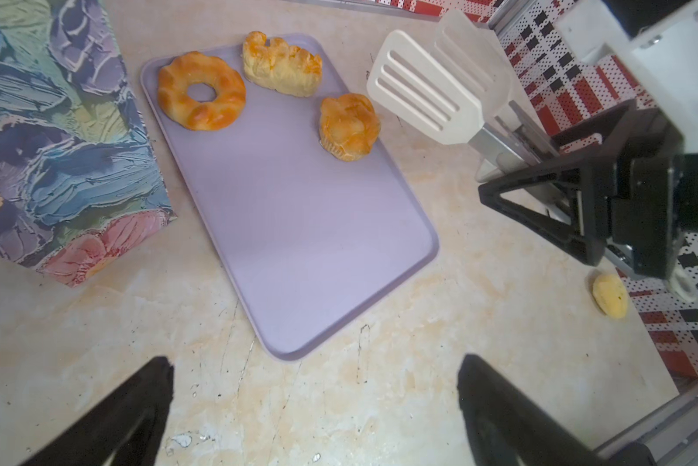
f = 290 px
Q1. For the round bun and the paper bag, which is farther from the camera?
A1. round bun

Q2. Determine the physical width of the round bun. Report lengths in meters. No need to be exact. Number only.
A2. 0.08

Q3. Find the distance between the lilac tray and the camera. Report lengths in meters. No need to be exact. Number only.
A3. 0.36

